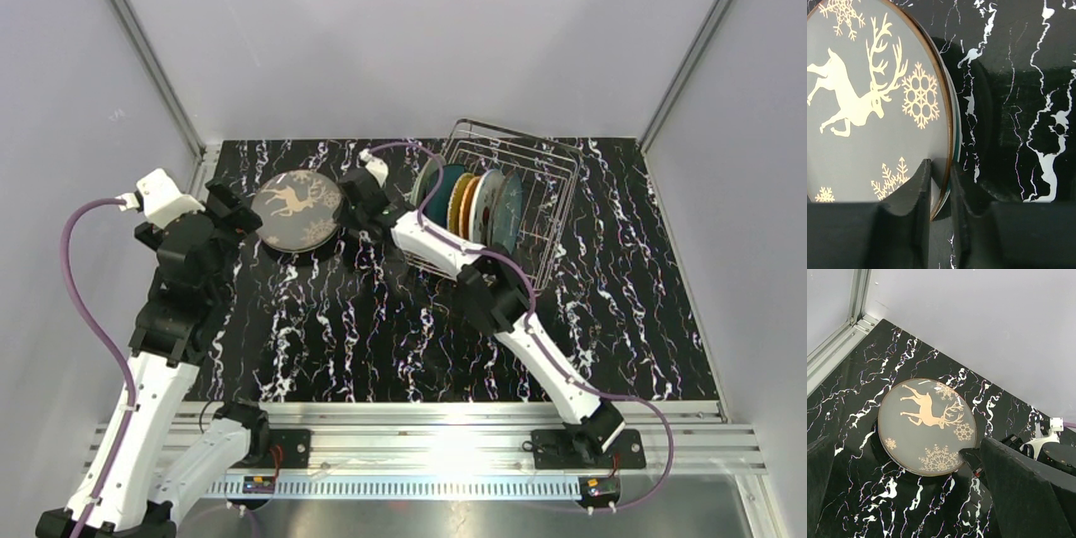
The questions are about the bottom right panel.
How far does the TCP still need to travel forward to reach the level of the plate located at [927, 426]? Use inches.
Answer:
Around 9 inches forward.
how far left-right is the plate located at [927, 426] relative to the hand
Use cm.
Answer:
3 centimeters right to line up with the plate located at [927, 426].
